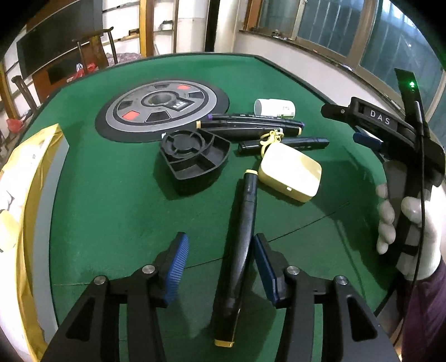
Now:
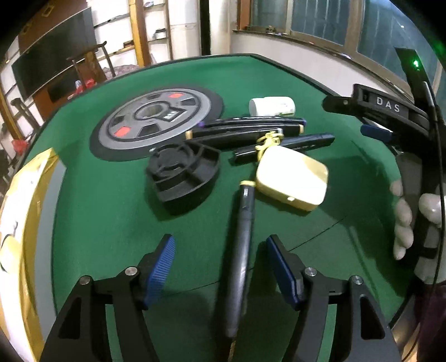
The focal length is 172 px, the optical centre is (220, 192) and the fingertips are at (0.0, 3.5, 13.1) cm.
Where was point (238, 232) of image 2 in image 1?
[243, 214]
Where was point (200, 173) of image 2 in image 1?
[211, 159]
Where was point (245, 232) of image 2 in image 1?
[250, 213]
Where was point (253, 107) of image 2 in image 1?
[258, 106]
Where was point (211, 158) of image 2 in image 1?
[221, 147]
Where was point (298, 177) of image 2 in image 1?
[296, 172]
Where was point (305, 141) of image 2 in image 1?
[303, 142]
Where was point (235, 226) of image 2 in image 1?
[240, 208]
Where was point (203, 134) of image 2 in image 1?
[211, 125]
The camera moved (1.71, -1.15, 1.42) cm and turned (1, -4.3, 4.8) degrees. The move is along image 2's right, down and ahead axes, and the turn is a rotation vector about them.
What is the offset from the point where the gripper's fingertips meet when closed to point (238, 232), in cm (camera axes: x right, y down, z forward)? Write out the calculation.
Match in image 1: (243, 214)
Lens distortion: small
Without the rotation = (243, 214) rotated by (-1, 4.3, -4.8) degrees = (258, 215)
Disparity in x = 258 − 238 = 20 px
Pixels from centre = 258 − 220 = 38 px
Depth = (focal length × move right − pixels from centre × move ahead) ÷ disparity = (172 × 1.71 − 38 × 1.42) ÷ 20 = (294.12 − 53.96) ÷ 20 = 240.16 ÷ 20 = 12.0 cm
Right of the camera = (x − centre x) × depth ÷ focal length = (238 − 220) × 12.0 ÷ 172 = 1.3 cm
Down from the camera = (y − centre y) × depth ÷ focal length = (232 − 192) × 12.0 ÷ 172 = 2.8 cm
From the fingertips = (right, down, depth) − fingertips = (1.3, 2.8, 12.0) − (0.0, 3.5, 13.1) = (1.3, -0.7, -1.1) cm
Would closing now pinch that exact spot? yes
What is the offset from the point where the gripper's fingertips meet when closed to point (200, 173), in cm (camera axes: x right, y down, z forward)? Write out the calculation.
Match in image 1: (211, 159)
Lens distortion: small
Without the rotation = (211, 159) rotated by (-1, 4.3, -4.8) degrees = (221, 162)
Disparity in x = 221 − 200 = 21 px
Pixels from centre = 221 − 220 = 1 px
Depth = (focal length × move right − pixels from centre × move ahead) ÷ disparity = (172 × 1.71 − 1 × 1.42) ÷ 21 = (294.12 − 1.42) ÷ 21 = 292.7 ÷ 21 = 13.9 cm
Right of the camera = (x − centre x) × depth ÷ focal length = (200 − 220) × 13.9 ÷ 172 = -1.6 cm
Down from the camera = (y − centre y) × depth ÷ focal length = (173 − 192) × 13.9 ÷ 172 = -1.5 cm
From the fingertips = (right, down, depth) − fingertips = (-1.6, -1.5, 13.9) − (0.0, 3.5, 13.1) = (-1.6, -5.0, 0.8) cm
Would closing now pinch that exact spot? no
